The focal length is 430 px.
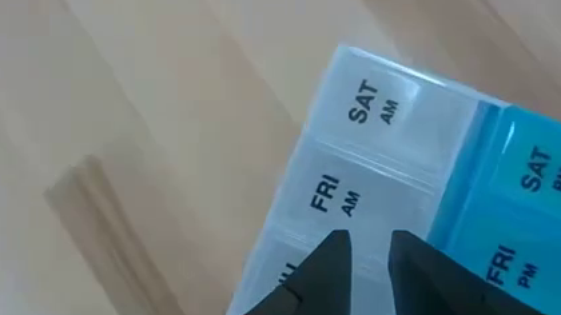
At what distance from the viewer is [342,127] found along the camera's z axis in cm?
11.1

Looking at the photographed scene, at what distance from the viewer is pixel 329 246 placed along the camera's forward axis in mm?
92

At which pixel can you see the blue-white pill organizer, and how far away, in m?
(436,218), 0.100 m

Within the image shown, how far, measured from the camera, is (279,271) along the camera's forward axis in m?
0.11

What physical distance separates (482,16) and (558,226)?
0.08m

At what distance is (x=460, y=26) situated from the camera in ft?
0.46

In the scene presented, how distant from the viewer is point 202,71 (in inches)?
6.00

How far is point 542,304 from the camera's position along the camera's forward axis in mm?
88

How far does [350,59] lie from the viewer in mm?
113

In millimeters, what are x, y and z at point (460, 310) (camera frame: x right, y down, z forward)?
(27, 23, 62)

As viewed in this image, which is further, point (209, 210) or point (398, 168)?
point (209, 210)

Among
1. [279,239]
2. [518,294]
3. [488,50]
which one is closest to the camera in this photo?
[518,294]

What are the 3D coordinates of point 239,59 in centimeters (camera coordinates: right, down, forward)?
(-1.3, -3.3, 15.1)

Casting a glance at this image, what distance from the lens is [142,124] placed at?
0.504ft

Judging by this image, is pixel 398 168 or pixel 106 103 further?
pixel 106 103

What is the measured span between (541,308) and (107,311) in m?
0.13

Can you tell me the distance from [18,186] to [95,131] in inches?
1.30

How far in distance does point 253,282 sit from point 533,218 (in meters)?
0.07
